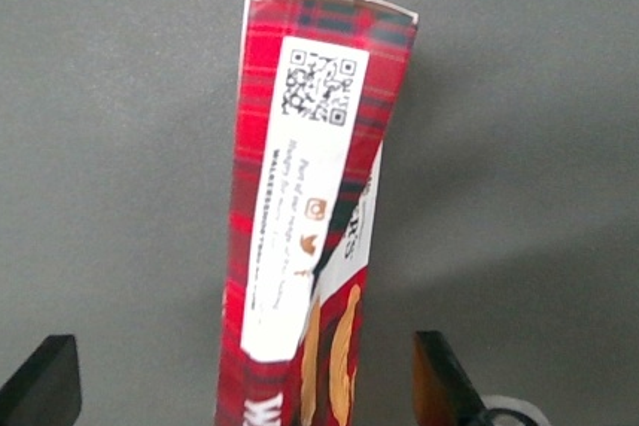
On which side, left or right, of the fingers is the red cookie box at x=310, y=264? right
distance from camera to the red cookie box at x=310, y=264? 13.0 centimetres
